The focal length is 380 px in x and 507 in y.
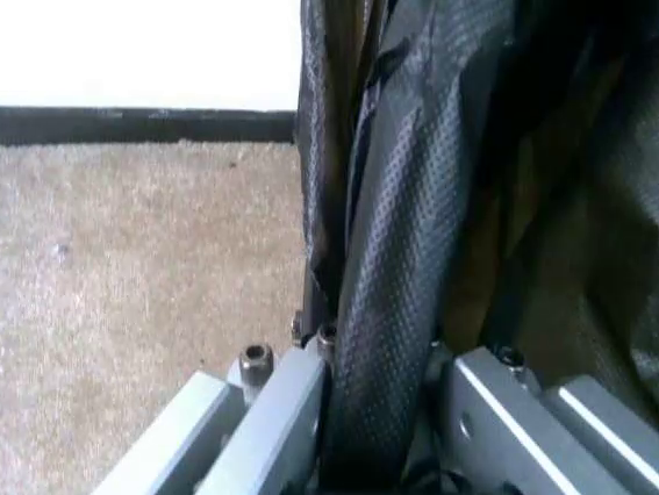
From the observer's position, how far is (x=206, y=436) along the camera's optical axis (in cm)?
7.4

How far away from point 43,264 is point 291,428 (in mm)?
546

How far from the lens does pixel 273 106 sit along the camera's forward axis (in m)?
0.526

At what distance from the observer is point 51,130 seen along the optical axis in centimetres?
50.9

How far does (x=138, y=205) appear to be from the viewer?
0.519 meters

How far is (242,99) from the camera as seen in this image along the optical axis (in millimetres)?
510

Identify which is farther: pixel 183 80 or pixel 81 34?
pixel 183 80

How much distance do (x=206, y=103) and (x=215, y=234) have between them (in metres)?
0.135

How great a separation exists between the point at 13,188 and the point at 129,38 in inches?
9.69

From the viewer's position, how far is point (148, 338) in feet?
1.544

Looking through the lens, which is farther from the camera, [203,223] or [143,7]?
[203,223]

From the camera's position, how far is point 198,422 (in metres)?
0.073

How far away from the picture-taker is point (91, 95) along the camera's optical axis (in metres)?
0.479

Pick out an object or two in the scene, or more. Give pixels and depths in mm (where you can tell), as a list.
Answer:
- bag (418, 217)
- dark skirting (128, 124): 518 mm

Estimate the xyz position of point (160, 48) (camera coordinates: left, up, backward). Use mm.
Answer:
(199, 176, -435)

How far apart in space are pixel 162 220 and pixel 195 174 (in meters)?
0.069

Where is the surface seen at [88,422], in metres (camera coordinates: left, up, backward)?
(0.282, -0.154, -0.434)
